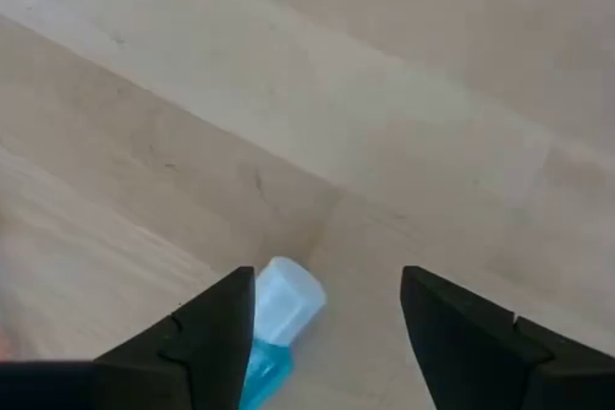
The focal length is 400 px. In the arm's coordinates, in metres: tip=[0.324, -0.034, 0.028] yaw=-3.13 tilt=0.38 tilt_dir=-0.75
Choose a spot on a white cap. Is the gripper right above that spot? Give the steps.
White cap: at (290, 291)
Going straight down, the gripper lands at: (344, 258)
Error right in the image ≈ -0.017 m
Error up in the image ≈ -0.011 m
Image right, in the arm's axes = (cos(yaw), sin(yaw)) = (cos(-3.13), sin(-3.13)) = (-1.000, -0.012)
Image up, in the arm's axes = (-sin(yaw), cos(yaw)) = (0.012, -1.000)
Move = error right * image right + error up * image up = -0.017 * (-1.000, -0.012) + (-0.011) * (0.012, -1.000) = (0.017, 0.011) m
Goal = tip + move = (0.324, -0.034) + (0.017, 0.011) = (0.341, -0.023) m
Length of the move = sqrt(0.017^2 + 0.011^2) = 0.02025 m
Lined up (within 0.02 m)? 0.02025 >= 0.02, so no
